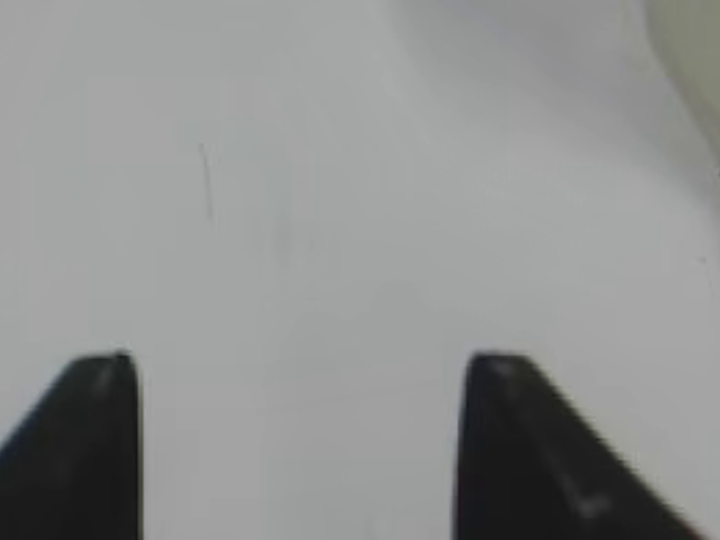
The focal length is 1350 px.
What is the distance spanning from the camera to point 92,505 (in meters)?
0.096

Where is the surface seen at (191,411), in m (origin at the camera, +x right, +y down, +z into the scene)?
(-0.052, 0.043, 0.426)

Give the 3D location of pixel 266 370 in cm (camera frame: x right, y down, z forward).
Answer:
(-3.0, 3.1, 43.5)

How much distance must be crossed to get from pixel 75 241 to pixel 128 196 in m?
0.026

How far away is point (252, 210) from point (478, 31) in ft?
0.414

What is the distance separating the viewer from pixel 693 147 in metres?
0.494

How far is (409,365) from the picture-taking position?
436 mm

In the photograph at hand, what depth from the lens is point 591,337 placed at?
44.3 cm

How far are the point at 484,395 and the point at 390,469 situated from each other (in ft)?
0.994

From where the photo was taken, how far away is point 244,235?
1.538 feet

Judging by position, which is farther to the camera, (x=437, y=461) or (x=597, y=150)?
(x=597, y=150)

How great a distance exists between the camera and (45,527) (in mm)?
89

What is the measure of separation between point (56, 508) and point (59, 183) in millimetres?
406

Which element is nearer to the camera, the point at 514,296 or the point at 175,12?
the point at 514,296

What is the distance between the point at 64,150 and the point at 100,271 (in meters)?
0.061

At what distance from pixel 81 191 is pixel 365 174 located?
102 millimetres

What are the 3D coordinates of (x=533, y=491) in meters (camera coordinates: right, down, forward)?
(0.012, 0.015, 0.096)

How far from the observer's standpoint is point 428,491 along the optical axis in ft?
1.344

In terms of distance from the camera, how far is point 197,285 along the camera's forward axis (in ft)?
1.497

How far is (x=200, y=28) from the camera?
0.536 m
